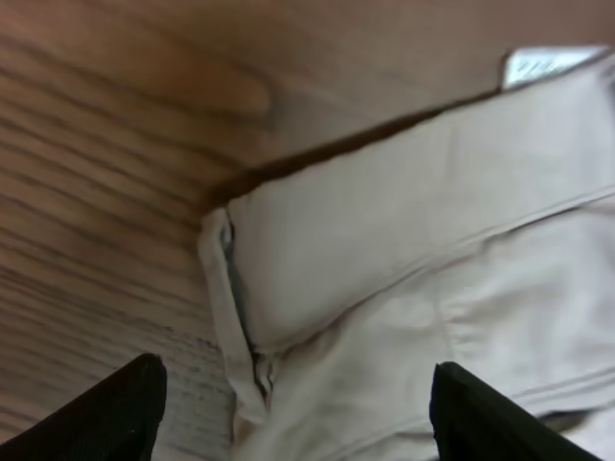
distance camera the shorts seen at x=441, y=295 13 cm or so.
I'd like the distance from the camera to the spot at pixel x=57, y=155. The camera is 12 cm from the spot at pixel x=57, y=155.
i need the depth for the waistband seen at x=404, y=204 Depth: 12 cm.
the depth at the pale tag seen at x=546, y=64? It's about 13 cm away.
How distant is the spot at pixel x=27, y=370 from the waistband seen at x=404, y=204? Best guess: 13 cm.
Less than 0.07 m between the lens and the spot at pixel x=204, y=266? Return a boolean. False
